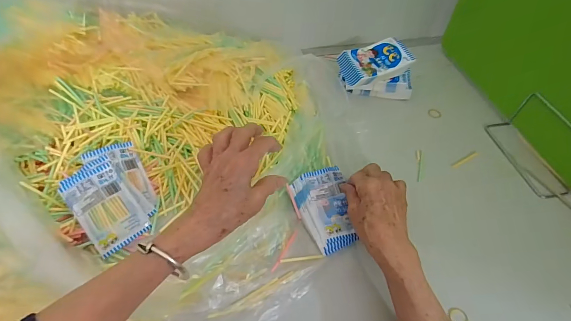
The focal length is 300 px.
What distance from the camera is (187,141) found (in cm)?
46.1

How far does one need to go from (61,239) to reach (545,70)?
2.303ft

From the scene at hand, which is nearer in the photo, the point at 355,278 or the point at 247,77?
the point at 355,278

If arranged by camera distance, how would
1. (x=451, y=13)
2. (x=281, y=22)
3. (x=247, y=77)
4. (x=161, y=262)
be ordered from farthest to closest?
1. (x=281, y=22)
2. (x=451, y=13)
3. (x=247, y=77)
4. (x=161, y=262)

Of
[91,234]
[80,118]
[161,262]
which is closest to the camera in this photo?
[161,262]

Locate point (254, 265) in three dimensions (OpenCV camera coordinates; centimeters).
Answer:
(-3.7, 12.7, 36.4)

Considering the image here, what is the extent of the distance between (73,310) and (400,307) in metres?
0.293

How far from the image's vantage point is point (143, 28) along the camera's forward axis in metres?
0.517

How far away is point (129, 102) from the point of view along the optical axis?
0.474 meters

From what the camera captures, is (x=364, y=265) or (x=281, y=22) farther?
(x=281, y=22)

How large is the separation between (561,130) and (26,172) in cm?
77.7

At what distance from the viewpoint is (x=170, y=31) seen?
21.44 inches

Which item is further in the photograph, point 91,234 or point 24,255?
point 91,234

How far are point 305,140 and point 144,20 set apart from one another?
0.349 meters

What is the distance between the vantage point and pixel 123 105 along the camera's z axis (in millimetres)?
474

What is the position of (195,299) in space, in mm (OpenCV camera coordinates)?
(-100, 153, 332)

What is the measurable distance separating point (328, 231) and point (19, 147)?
41.2 cm

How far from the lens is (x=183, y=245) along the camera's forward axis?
25.6cm

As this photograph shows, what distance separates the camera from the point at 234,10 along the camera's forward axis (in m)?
0.934

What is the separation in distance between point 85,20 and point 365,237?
0.508 metres

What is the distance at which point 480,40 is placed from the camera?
0.582m

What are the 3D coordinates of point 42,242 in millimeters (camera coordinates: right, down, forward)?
(-268, 90, 331)

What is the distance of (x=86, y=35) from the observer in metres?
0.465
